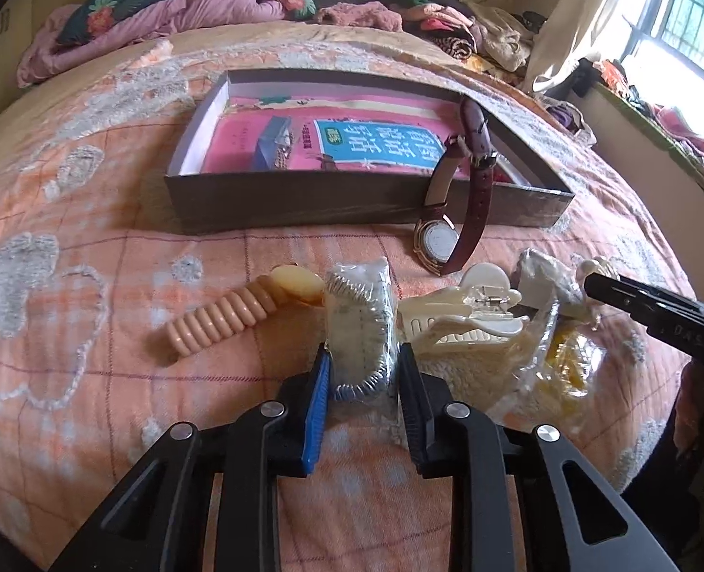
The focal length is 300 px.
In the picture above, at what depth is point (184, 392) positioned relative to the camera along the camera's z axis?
10.8 centimetres

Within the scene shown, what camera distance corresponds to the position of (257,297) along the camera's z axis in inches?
5.00

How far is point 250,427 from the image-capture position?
7.0 centimetres

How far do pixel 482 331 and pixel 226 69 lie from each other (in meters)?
0.500

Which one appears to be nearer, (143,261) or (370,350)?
(370,350)

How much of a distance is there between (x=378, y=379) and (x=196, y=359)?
0.256 ft

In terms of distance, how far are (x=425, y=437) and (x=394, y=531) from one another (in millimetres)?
65

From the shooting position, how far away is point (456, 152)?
133 mm

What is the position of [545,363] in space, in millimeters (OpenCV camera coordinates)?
(108, 45, 141)

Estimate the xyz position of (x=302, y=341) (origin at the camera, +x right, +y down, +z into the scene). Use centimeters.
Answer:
(-2.2, 2.5, 13.3)

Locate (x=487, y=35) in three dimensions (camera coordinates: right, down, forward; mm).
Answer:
(724, -1367, 1093)

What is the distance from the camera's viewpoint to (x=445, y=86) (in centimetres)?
47.1

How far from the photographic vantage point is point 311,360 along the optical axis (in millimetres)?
129

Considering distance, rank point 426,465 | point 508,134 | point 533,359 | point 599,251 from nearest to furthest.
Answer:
point 426,465
point 533,359
point 599,251
point 508,134

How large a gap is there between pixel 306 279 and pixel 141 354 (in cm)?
8.6

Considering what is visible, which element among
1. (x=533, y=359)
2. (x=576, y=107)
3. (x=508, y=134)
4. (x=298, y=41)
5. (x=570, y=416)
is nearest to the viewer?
(x=533, y=359)

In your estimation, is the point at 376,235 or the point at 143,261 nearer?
the point at 143,261

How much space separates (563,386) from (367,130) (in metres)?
0.256

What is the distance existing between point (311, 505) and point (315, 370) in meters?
0.058

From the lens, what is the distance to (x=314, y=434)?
76 mm

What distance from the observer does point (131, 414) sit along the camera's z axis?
0.096 metres

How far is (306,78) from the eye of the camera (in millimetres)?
278

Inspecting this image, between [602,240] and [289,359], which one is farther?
[602,240]
